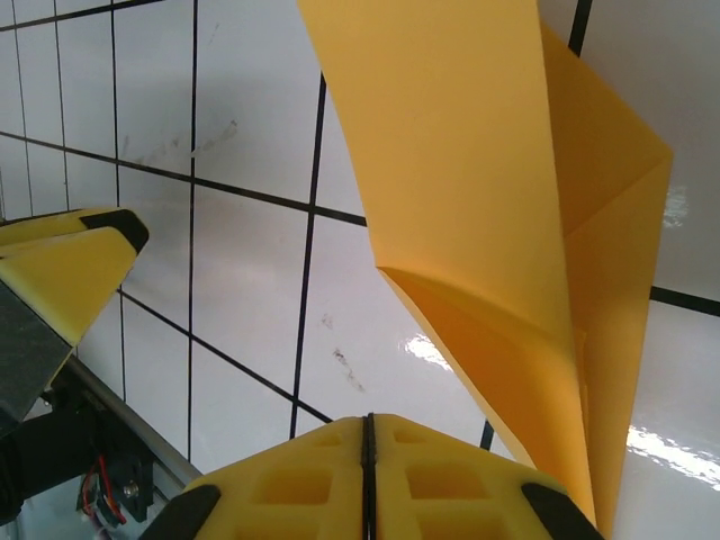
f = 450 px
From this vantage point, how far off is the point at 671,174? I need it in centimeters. The camera is 11.8 cm from the point at 671,174.
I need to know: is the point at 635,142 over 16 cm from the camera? No
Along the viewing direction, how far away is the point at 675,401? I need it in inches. That's 4.9 in.
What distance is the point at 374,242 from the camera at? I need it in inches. That's 7.2 in.
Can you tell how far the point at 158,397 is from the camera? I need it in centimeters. Close to 33.5 cm.
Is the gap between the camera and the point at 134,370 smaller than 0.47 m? Yes
